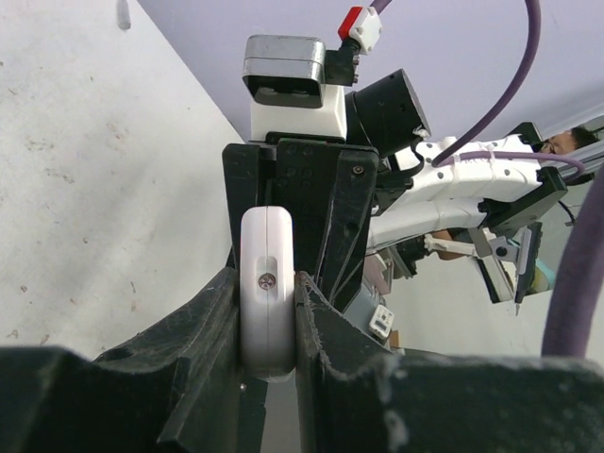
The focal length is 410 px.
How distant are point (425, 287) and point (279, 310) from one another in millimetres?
2874

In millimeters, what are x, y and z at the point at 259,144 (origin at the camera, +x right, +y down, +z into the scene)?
(-26, -49, 246)

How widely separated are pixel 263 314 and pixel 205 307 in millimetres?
23

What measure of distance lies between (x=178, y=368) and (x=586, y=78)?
3.058 ft

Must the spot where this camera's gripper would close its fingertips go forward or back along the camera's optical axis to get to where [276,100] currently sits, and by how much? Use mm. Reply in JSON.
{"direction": "forward", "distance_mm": 83}

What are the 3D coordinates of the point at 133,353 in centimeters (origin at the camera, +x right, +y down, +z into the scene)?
(-3.0, 2.3, 7.2)

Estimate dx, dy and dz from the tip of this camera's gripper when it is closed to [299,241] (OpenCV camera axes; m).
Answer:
(0.011, -0.009, 0.124)

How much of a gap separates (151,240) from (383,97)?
0.303 m

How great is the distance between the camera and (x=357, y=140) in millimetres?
311

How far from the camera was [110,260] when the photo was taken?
0.403 meters

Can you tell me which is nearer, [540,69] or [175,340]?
[175,340]

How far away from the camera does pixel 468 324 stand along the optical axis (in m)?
2.590

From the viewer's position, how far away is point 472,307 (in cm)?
264.6

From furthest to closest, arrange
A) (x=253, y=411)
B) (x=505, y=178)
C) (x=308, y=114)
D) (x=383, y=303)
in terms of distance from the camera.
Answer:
(x=383, y=303) > (x=253, y=411) > (x=505, y=178) > (x=308, y=114)

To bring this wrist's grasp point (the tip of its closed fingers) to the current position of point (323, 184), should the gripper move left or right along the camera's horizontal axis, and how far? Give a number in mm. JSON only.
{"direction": "right", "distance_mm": 26}

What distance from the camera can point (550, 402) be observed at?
32 millimetres

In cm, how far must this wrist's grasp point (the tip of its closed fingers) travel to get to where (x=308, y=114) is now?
12.7

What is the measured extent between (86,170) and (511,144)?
46.3 cm

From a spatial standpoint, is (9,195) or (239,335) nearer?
(239,335)

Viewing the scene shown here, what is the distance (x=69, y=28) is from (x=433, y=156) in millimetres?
442

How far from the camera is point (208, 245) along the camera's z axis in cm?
55.1

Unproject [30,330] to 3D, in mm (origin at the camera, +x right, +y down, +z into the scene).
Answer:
(-216, 83, 311)

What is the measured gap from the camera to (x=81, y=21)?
0.491m

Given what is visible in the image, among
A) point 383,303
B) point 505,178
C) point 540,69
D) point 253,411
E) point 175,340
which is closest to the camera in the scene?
point 175,340

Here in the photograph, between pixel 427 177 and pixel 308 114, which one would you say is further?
pixel 427 177

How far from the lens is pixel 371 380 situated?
0.038 metres

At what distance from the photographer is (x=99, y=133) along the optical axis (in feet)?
1.478
